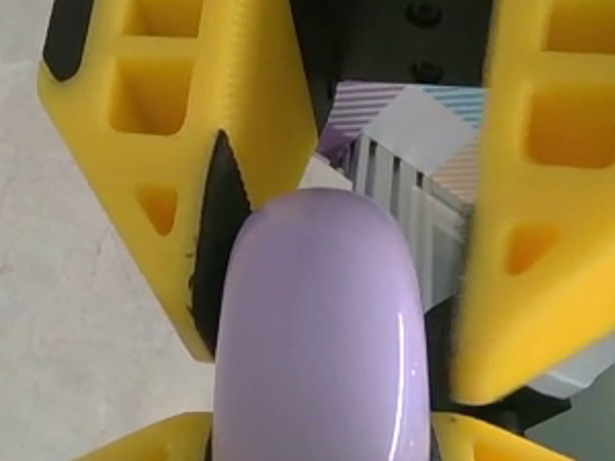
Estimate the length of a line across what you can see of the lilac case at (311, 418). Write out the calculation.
True size ≈ 1.9 cm
Endpoints: (214, 418), (431, 418)
Size in the image = 431 − 214 = 217 px
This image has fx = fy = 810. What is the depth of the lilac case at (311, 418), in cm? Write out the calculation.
Distance = focal length × true size / size in the image = 810 × 1.9 / 217 = 7.1 cm
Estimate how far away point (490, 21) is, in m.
0.147
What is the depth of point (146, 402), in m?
0.457
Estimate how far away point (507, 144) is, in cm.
8.7
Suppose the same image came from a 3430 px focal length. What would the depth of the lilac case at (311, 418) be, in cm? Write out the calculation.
Distance = focal length × true size / size in the image = 3430 × 1.9 / 217 = 30.0 cm
